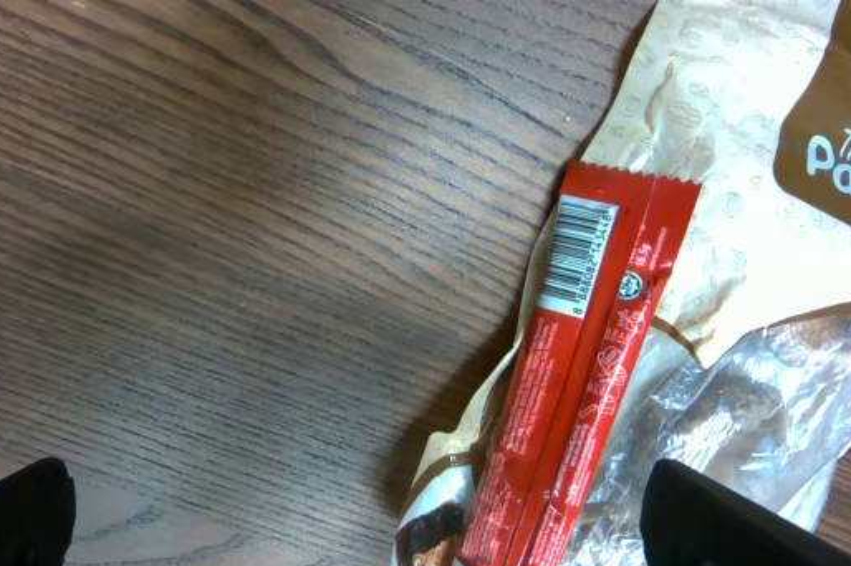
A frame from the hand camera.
Question: If a sheet slid horizontally across the camera's lens and covered the barcode before the packet seen at 740,116, which side did it come in from, left or right?
Answer: Left

Question: To centre the barcode in the shot, which way should the camera pan, left or right?
Answer: Right

Question: Viewing the camera frame correctly, on which side of the gripper is the packet seen at 740,116, left or right?
Answer: Right

